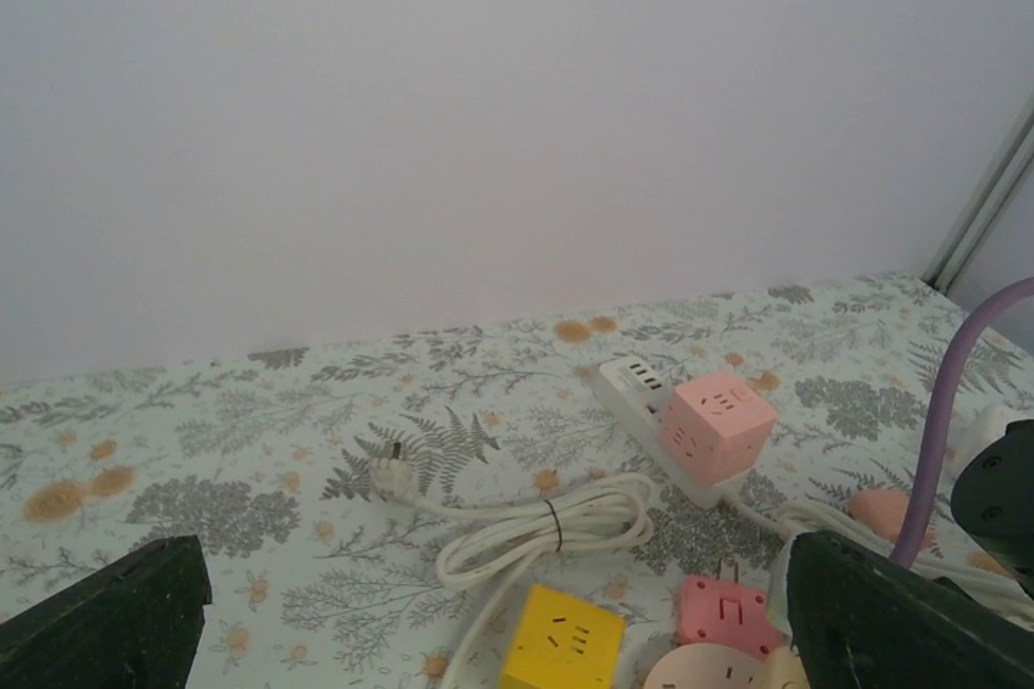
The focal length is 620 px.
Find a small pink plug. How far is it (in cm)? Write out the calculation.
Position in the image: (721, 606)
Edges: (678, 607), (773, 626)
Apparent size = √((773 − 678)² + (626 − 607)²) = 97 px
Physical size ≈ 6.3 cm
Distance = focal length × physical size / apparent size = 620 × 6.3 / 97 = 40.3 cm
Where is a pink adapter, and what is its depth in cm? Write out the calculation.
Position in the image: (717, 422)
Edges: (676, 386), (753, 463)
Apparent size = √((753 − 676)² + (463 − 386)²) = 109 px
Physical size ≈ 8.7 cm
Distance = focal length × physical size / apparent size = 620 × 8.7 / 109 = 49.5 cm
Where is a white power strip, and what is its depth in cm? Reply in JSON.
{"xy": [632, 394], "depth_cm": 56.6}
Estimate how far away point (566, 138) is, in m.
0.57
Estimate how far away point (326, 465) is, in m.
0.52
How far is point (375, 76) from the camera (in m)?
0.49
